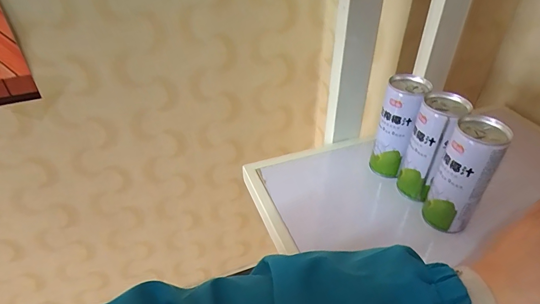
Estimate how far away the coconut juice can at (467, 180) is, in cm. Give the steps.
Edges: (491, 117), (435, 229)
Actual span ≈ 13.9 cm
Span in the image = √((491 - 435)² + (229 - 117)²) = 125 px
Focal length ≈ 350 px
Depth = focal length · actual span / span in the image = 350 · 13.9 / 125 = 38.9 cm
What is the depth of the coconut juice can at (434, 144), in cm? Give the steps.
Edges: (453, 93), (401, 193)
Actual span ≈ 13.7 cm
Span in the image = √((453 - 401)² + (193 - 93)²) = 113 px
Depth = focal length · actual span / span in the image = 350 · 13.7 / 113 = 42.4 cm
